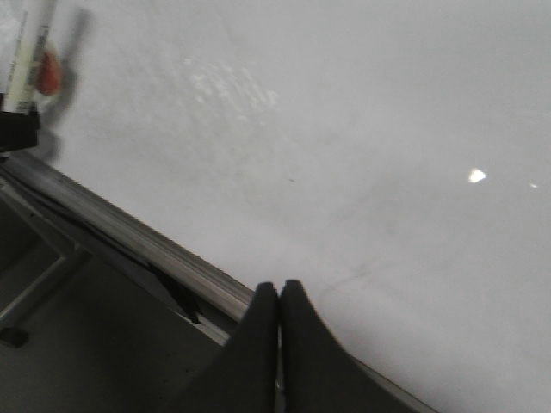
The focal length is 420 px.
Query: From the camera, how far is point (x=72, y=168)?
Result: The depth is 0.300 meters.
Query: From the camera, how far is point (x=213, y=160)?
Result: The depth is 0.237 meters.
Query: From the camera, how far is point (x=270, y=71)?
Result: The depth is 0.213 meters.
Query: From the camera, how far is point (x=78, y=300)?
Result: The depth is 1.175 meters.
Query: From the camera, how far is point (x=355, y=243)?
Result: The depth is 0.205 meters.
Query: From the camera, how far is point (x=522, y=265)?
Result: The depth is 0.174 meters.
